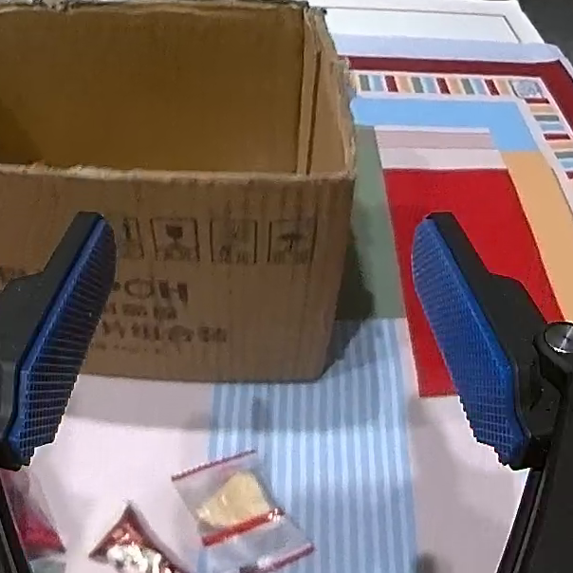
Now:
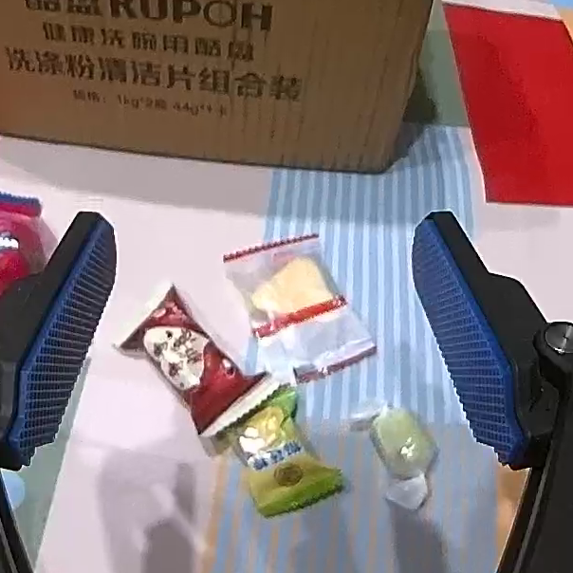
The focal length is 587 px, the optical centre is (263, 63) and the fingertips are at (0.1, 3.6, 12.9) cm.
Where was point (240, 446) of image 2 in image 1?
out of view
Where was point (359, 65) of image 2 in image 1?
[278, 315]
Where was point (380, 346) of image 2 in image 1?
[317, 543]
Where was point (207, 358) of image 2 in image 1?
[161, 570]
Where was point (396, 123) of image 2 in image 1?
[325, 336]
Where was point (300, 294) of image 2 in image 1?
[241, 508]
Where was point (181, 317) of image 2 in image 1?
[137, 537]
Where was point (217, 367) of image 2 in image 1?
out of view
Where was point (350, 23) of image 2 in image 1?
[262, 291]
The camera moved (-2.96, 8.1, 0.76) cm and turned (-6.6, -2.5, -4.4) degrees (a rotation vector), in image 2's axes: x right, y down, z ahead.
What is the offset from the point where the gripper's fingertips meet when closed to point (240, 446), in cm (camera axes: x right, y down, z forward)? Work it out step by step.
In image 1: out of view, so can't triangulate
Depth: about 17.1 cm
Right of the camera: about -0.8 cm
Down from the camera: about 13.2 cm
Offset = (right, down, depth) - fingertips = (-0.8, 13.2, 17.1) - (0.1, 3.6, 12.9) = (-0.9, 9.6, 4.2) cm
If I closed now, would that point be between the fingertips? no
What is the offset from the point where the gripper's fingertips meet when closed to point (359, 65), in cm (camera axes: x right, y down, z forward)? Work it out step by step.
In image 1: (278, 315)
Lens distortion: too large to triangulate
Depth: about 23.8 cm
Right of the camera = (x - centre x) * depth / focal length = (359 - 263) * 23.8 / 587 = 3.9 cm
Down from the camera = (y - centre y) * depth / focal length = (65 - 63) * 23.8 / 587 = 0.1 cm
Offset = (right, down, depth) - fingertips = (3.9, 0.1, 23.8) - (0.1, 3.6, 12.9) = (3.8, -3.5, 10.9) cm
If I closed now, would that point be between the fingertips? no
